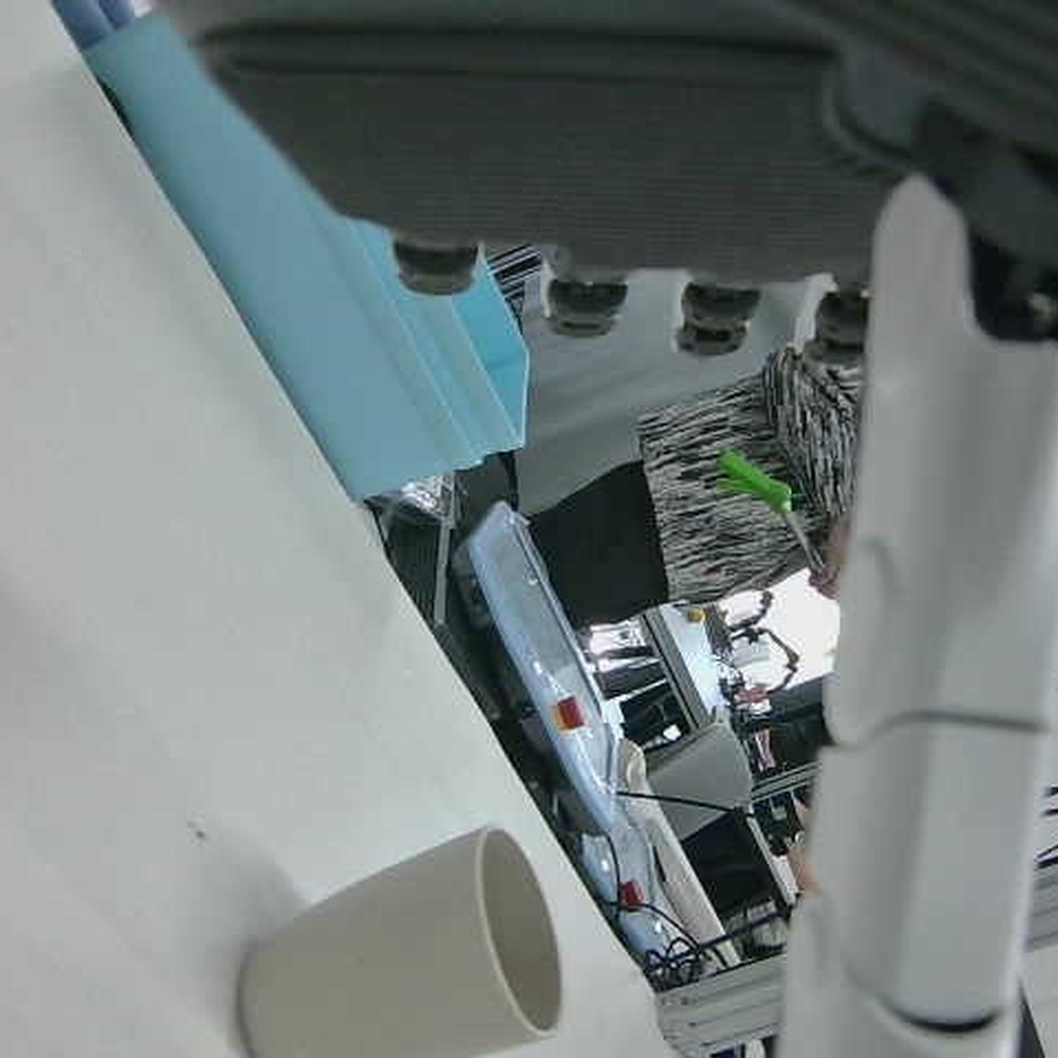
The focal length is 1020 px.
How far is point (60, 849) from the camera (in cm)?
32.6
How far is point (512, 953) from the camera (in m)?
0.411
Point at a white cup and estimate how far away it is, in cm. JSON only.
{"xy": [426, 959], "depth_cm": 35.0}
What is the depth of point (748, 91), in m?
0.075
